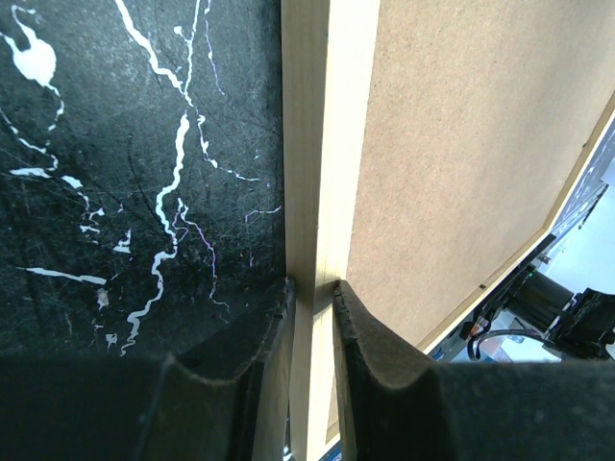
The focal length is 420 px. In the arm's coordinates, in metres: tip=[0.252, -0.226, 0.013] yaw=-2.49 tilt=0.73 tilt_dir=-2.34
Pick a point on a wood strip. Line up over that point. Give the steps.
Wood strip: pixel (328, 28)
Spot straight below the gripper: (309, 284)
Error right in the image ≈ 0.000 m
Error up in the image ≈ 0.088 m
Image right, in the arm's axes = (cos(yaw), sin(yaw)) = (cos(-2.49), sin(-2.49)) = (-0.795, -0.606)
Image up, in the arm's axes = (-sin(yaw), cos(yaw)) = (0.606, -0.795)
Move = error right × image right + error up × image up = 0.000 × (-0.795, -0.606) + 0.088 × (0.606, -0.795) = (0.053, -0.070) m
Target = tip + move = (0.252, -0.226) + (0.053, -0.070) = (0.305, -0.296) m
Distance to move = √(0.053² + (-0.070)²) = 0.088 m
Lined up to begin with (within 0.02 m)? 0.088 ≥ 0.02, so no
